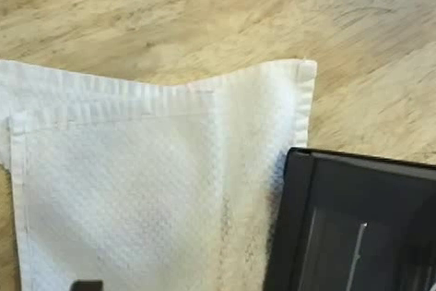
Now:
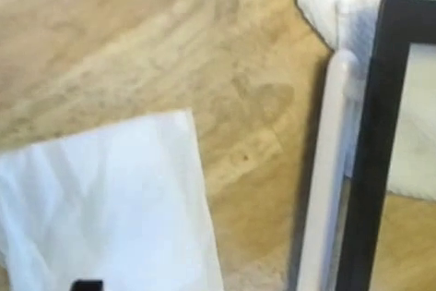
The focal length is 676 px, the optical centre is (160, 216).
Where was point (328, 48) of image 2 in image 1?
[3, 169]
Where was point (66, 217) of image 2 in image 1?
out of view
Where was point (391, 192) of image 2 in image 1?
out of view
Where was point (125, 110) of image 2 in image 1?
out of view
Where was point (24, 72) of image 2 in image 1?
out of view
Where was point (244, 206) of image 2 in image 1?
out of view
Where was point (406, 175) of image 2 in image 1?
out of view
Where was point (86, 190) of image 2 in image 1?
out of view
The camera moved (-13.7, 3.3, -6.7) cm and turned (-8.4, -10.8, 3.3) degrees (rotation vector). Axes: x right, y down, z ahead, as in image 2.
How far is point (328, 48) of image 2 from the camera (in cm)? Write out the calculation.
Match in image 1: (3, 169)
Lens distortion: small
Corrected for the turn = (3, 169) rotated by (8.4, 10.8, -3.3) degrees = (126, 75)
Disparity in x = 126 - 328 = -202 px
Pixels from centre = 126 - 160 = -34 px
Depth = (focal length * move right - pixels from centre * move ahead) / disparity = (676 * (-13.7) - (-34) * (-6.7)) / (-202) = (-9261.2 - 227.8) / (-202) = -9489 / (-202) = 47.0 cm
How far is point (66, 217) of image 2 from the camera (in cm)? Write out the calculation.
Match in image 1: out of view, so can't triangulate
Depth by eye ≈ 47.1 cm
